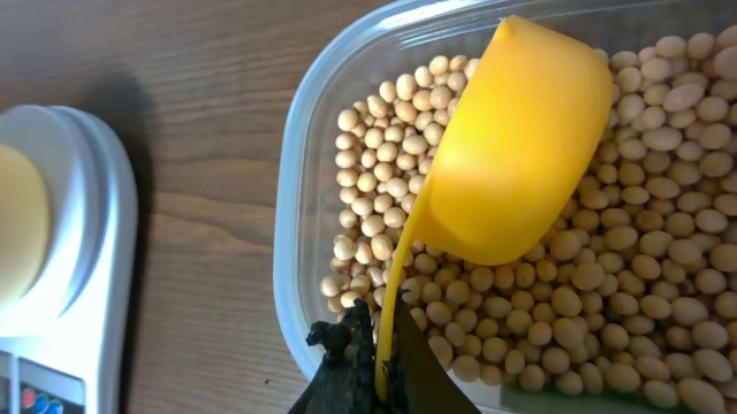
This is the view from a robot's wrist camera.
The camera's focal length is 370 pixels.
**Question:** How far into the scene is the point at <318, 101>, counting from the camera? Measure in cm.
**Answer:** The depth of the point at <318, 101> is 11.2cm.

**Question:** How far into the scene is the point at <389, 81>, counting from the camera? Measure in cm.
**Answer:** The depth of the point at <389, 81> is 11.6cm.

**Question:** How far into the scene is the point at <660, 92>, counting from the camera? Measure in cm.
**Answer:** The depth of the point at <660, 92> is 9.8cm.

